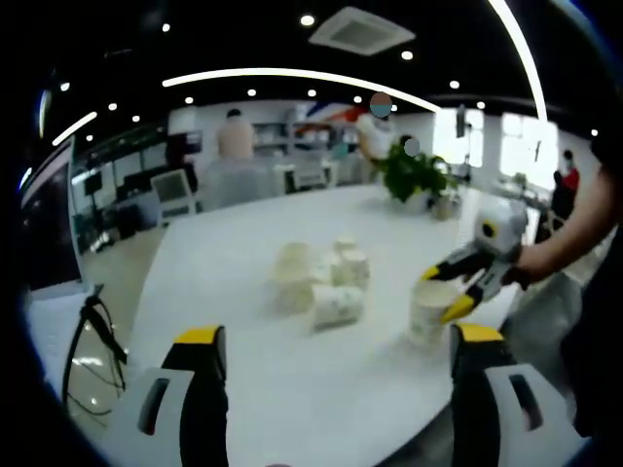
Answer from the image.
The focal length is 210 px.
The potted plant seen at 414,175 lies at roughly 78cm from the camera.
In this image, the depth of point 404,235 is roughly 68cm.
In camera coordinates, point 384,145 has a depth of 162cm.
